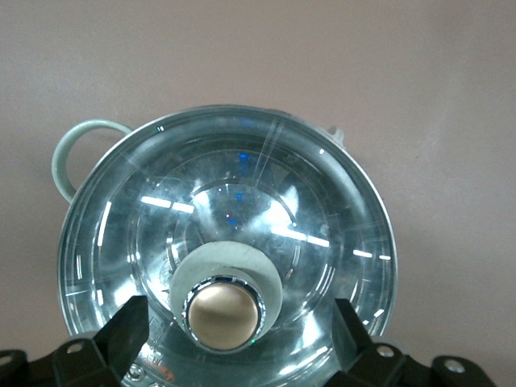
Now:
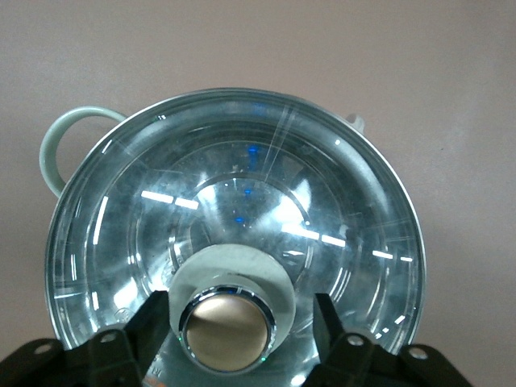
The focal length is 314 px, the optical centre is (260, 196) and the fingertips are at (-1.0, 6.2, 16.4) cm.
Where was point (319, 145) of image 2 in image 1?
[303, 154]
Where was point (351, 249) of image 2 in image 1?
[334, 248]
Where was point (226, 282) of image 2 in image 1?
[223, 273]
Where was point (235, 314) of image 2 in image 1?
[230, 300]
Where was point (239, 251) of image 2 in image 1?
[233, 247]
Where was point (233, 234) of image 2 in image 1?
[227, 233]
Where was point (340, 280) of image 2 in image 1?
[325, 276]
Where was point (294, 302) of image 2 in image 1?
[281, 293]
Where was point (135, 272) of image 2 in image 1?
[134, 270]
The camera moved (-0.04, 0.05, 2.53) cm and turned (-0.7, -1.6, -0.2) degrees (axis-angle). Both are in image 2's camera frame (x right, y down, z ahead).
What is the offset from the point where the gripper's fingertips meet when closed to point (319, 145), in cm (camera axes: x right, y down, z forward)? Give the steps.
Match in image 1: (303, 154)
Lens distortion: small
Corrected for the turn = (303, 154) rotated by (0.7, 1.6, 0.2) degrees = (312, 150)
Shift in x = 312 - 319 = -7 px, too small to triangulate
Depth by eye: about 21.0 cm
Right of the camera = (x - centre x) * depth / focal length = (319 - 260) * 21.0 / 314 = 3.9 cm
Down from the camera = (y - centre y) * depth / focal length = (145 - 196) * 21.0 / 314 = -3.4 cm
Offset = (right, down, depth) - fingertips = (3.9, -3.4, 21.0) - (-1.0, 6.2, 16.4) = (4.9, -9.6, 4.6) cm
Between the fingers? no
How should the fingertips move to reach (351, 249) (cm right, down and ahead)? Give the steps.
Match in image 1: (334, 248)
Lens distortion: small
Corrected for the turn = (334, 248) rotated by (0.7, 1.6, 0.2) degrees = (343, 245)
Shift in x = 343 - 351 = -8 px, too small to triangulate
Depth by eye: about 24.2 cm
Right of the camera = (x - centre x) * depth / focal length = (351 - 260) * 24.2 / 314 = 7.0 cm
Down from the camera = (y - centre y) * depth / focal length = (249 - 196) * 24.2 / 314 = 4.1 cm
Offset = (right, down, depth) - fingertips = (7.0, 4.1, 24.2) - (-1.0, 6.2, 16.4) = (8.0, -2.1, 7.8) cm
Between the fingers? no
